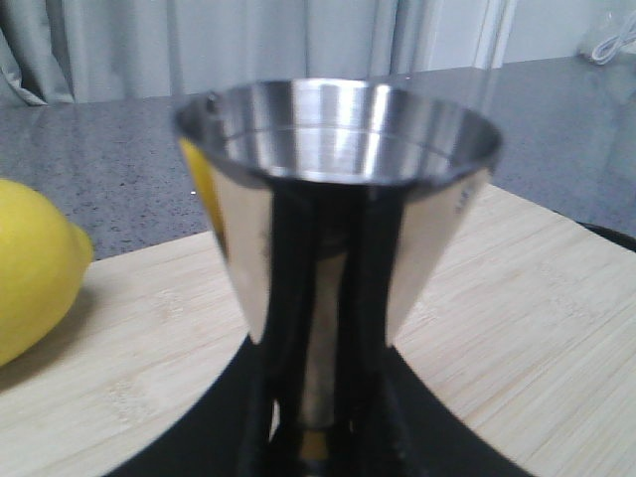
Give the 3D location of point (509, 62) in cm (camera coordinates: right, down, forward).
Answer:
(35.2, -28.8, 91.2)

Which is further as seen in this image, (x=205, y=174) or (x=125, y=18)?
(x=125, y=18)

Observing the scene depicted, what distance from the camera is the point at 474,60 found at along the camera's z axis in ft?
2.789

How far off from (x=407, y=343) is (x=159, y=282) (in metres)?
0.114

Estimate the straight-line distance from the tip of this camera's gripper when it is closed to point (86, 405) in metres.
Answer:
0.093

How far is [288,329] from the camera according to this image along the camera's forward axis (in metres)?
0.070

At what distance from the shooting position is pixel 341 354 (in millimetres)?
73

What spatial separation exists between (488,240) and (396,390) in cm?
21.9

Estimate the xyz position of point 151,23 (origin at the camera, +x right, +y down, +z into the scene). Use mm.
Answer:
(-181, -211, 537)

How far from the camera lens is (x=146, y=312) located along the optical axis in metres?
0.206

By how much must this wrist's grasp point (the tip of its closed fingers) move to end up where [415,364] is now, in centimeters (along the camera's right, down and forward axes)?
(3.9, 2.4, 7.7)

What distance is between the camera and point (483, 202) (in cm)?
33.0

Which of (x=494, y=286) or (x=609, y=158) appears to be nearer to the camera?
(x=494, y=286)

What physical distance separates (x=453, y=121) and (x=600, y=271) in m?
0.207

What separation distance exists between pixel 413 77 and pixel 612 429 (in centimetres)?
64.7

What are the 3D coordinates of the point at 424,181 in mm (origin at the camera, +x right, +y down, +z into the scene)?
(12, -4, 54)

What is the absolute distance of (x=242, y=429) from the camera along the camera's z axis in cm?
6.9

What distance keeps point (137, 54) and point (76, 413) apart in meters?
0.465

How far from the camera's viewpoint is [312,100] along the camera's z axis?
0.110 meters

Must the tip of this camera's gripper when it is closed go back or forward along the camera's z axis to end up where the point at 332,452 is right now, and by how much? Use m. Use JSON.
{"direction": "back", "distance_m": 0.037}

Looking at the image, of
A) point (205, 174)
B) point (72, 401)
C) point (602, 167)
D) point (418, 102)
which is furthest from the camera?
point (602, 167)

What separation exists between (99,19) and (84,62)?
0.044 meters

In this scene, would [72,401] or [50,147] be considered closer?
[72,401]

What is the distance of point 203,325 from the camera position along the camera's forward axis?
202 mm

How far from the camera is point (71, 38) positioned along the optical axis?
47.5 centimetres

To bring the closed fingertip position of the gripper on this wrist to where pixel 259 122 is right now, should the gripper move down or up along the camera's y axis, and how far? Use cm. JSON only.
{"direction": "up", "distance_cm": 5.3}

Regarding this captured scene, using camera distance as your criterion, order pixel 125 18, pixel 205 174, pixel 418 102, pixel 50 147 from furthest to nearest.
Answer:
1. pixel 125 18
2. pixel 50 147
3. pixel 418 102
4. pixel 205 174
